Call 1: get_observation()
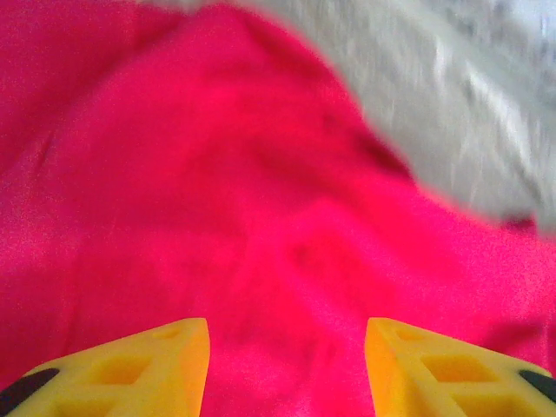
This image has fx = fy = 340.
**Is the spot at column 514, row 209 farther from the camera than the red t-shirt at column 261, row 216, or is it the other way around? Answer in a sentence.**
Seen from the camera, of the spot at column 514, row 209 and the red t-shirt at column 261, row 216 the further one is the spot at column 514, row 209.

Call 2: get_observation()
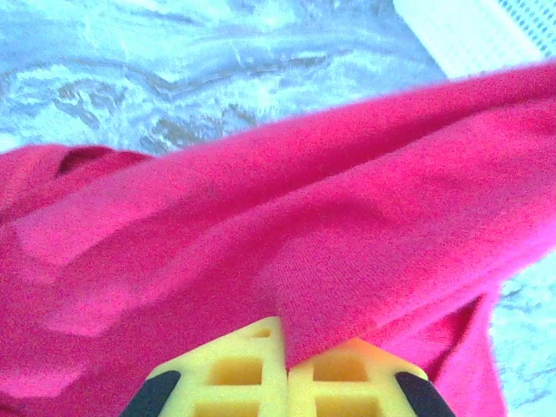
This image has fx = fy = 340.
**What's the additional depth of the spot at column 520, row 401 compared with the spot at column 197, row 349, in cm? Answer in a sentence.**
Relative to the spot at column 197, row 349, the spot at column 520, row 401 is further back by 21.7 centimetres.

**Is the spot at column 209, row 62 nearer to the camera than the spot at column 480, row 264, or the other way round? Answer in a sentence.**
In this photo, of the spot at column 480, row 264 and the spot at column 209, row 62, the one closer to the camera is the spot at column 480, row 264.

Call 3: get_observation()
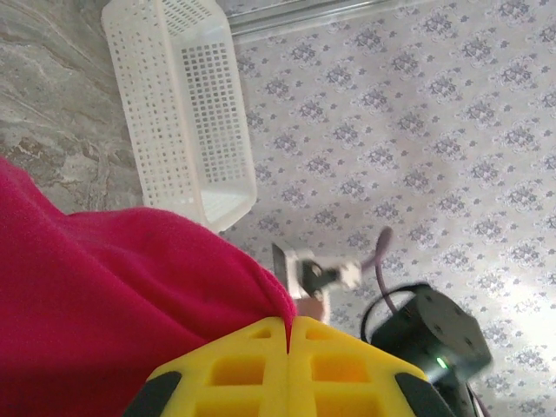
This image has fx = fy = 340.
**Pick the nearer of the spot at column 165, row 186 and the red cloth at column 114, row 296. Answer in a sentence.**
Of the spot at column 165, row 186 and the red cloth at column 114, row 296, the lower depth value goes to the red cloth at column 114, row 296.

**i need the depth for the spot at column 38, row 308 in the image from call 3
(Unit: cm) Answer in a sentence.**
The spot at column 38, row 308 in the image from call 3 lies at roughly 9.4 centimetres from the camera.

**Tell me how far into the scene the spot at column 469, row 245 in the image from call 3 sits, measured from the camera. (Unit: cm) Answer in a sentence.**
The spot at column 469, row 245 in the image from call 3 lies at roughly 69.5 centimetres from the camera.

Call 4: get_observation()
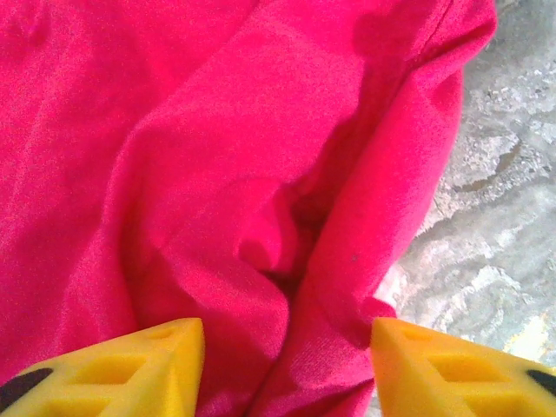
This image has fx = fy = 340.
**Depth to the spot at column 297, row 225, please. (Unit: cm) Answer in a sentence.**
From where the picture was taken, the spot at column 297, row 225 is about 11.8 centimetres away.

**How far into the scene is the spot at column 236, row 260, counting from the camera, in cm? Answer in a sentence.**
The camera is separated from the spot at column 236, row 260 by 9.7 centimetres.

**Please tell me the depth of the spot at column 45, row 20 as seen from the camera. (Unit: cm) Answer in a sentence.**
Measured from the camera, the spot at column 45, row 20 is 16.4 centimetres away.

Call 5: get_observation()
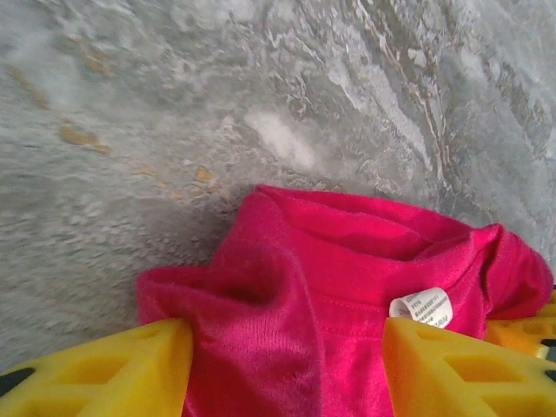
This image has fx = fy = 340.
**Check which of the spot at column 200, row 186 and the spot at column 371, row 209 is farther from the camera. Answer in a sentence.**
Out of the spot at column 200, row 186 and the spot at column 371, row 209, the one further from the camera is the spot at column 371, row 209.

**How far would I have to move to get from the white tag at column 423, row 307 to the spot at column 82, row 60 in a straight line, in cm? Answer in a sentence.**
The white tag at column 423, row 307 and the spot at column 82, row 60 are 12.9 centimetres apart.

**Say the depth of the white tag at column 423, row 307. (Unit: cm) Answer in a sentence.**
The estimated depth of the white tag at column 423, row 307 from the camera is 12.1 centimetres.

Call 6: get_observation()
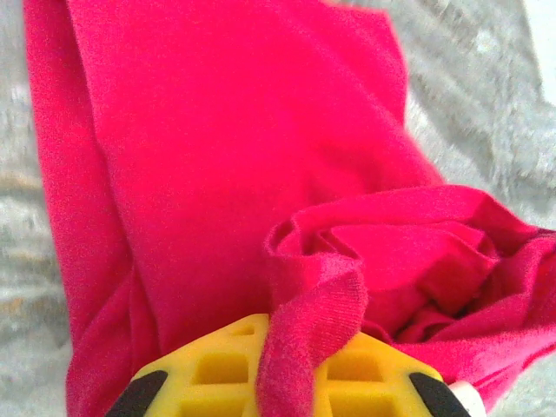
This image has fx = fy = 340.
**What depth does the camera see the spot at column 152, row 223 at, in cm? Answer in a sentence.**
The scene depth at the spot at column 152, row 223 is 13.6 centimetres.

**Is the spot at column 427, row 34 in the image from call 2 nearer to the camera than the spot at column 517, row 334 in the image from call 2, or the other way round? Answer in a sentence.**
Of the spot at column 517, row 334 in the image from call 2 and the spot at column 427, row 34 in the image from call 2, the lower depth value goes to the spot at column 517, row 334 in the image from call 2.

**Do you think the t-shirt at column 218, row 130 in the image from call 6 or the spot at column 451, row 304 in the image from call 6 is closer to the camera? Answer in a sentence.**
Of the t-shirt at column 218, row 130 in the image from call 6 and the spot at column 451, row 304 in the image from call 6, nearest the camera position is the spot at column 451, row 304 in the image from call 6.

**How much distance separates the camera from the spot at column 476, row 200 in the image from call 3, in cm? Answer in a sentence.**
Measured from the camera, the spot at column 476, row 200 in the image from call 3 is 67.9 centimetres away.

